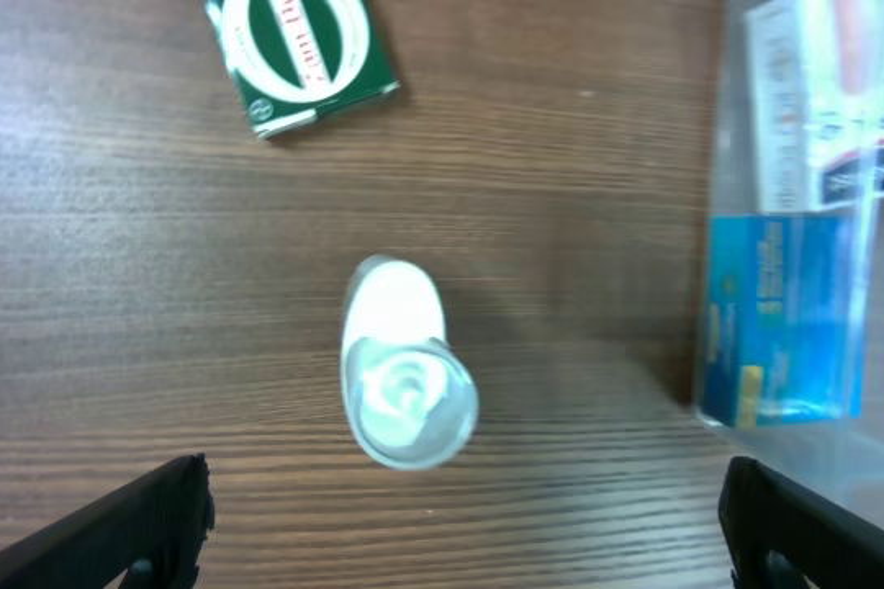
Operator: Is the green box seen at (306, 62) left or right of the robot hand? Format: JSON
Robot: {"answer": "left"}
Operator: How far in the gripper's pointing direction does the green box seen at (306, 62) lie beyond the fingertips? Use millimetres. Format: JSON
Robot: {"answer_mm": 169}
